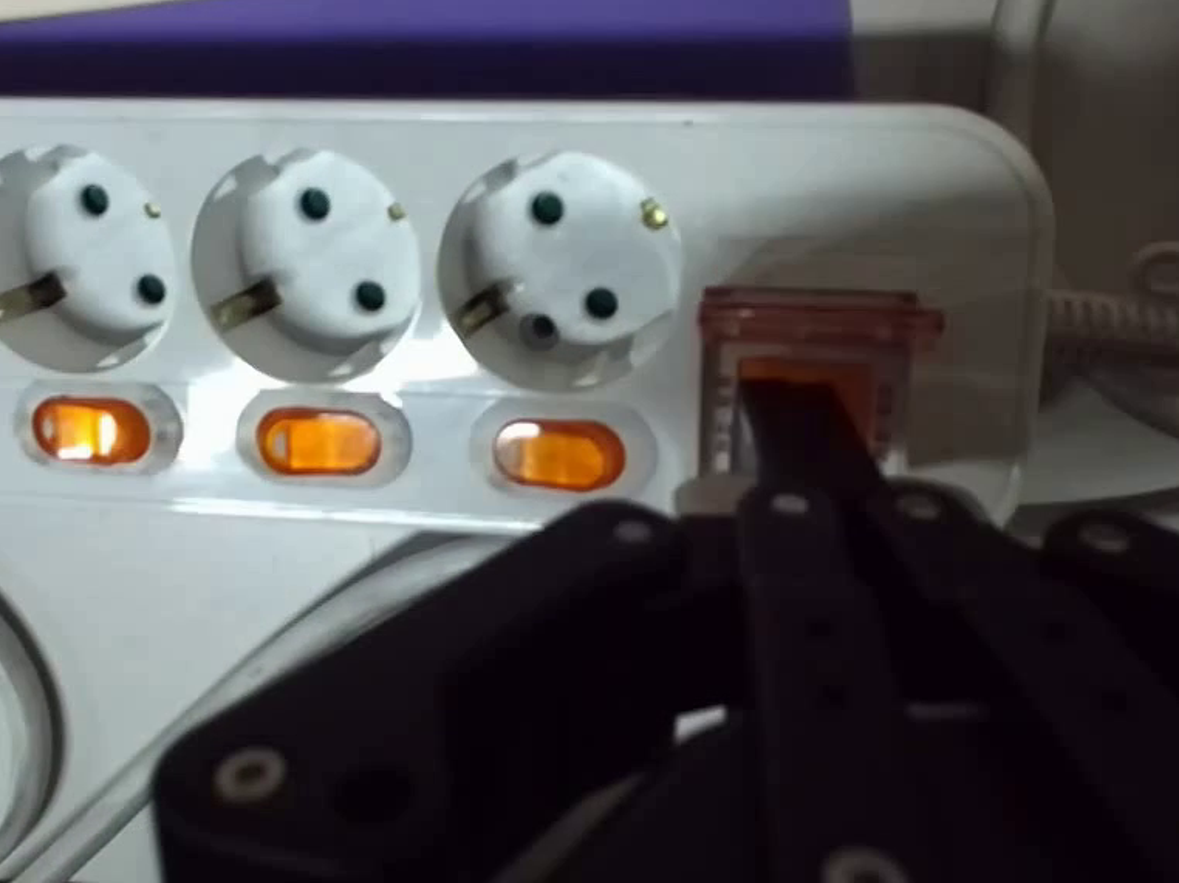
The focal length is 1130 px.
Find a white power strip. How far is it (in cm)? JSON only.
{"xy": [771, 197], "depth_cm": 17.3}
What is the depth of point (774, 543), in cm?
11.9
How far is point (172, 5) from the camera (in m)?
0.209
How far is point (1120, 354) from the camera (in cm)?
20.0
